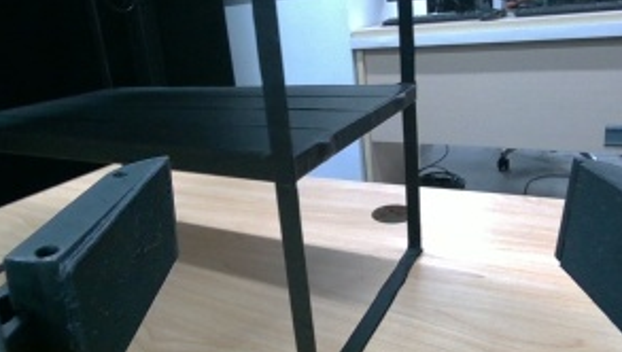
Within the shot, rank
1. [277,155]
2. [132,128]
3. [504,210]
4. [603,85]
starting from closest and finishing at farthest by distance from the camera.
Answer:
1. [277,155]
2. [132,128]
3. [504,210]
4. [603,85]

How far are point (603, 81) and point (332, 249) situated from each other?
826mm

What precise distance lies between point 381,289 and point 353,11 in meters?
0.964

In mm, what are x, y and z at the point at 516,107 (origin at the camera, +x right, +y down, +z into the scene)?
(460, -154, 1004)

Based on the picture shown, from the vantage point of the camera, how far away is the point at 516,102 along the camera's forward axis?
100.0 cm

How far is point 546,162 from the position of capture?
155.0cm

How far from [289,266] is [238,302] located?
0.441 ft

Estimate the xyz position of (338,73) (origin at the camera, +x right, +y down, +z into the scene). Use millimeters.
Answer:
(72, -265, 1173)

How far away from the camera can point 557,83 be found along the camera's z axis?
943 mm

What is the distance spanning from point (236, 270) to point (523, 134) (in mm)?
879

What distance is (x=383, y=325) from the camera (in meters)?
0.260

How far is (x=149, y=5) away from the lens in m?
1.148

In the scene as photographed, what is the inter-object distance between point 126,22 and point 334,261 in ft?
3.286

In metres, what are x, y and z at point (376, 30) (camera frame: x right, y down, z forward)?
(0.161, -0.355, 1.100)

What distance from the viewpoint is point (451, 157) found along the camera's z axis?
163.5cm

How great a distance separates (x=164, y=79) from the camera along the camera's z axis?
1.226m

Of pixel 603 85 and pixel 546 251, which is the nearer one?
pixel 546 251

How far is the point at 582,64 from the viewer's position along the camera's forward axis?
90.3 centimetres

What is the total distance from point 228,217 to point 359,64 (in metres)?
0.810

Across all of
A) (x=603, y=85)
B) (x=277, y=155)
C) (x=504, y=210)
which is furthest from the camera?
(x=603, y=85)

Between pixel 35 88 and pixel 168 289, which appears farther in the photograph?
pixel 35 88

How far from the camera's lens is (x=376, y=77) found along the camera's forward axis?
3.740 feet
